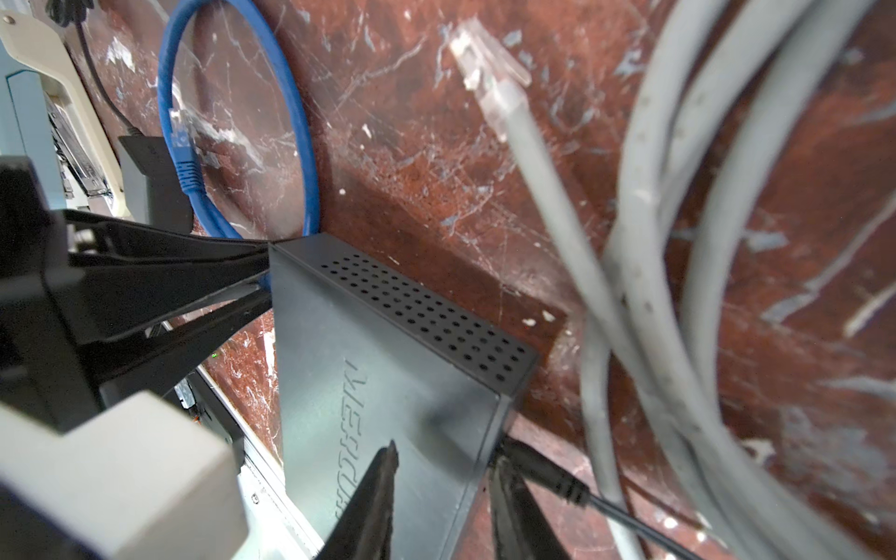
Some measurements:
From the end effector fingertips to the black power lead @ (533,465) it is 2.9 centimetres.
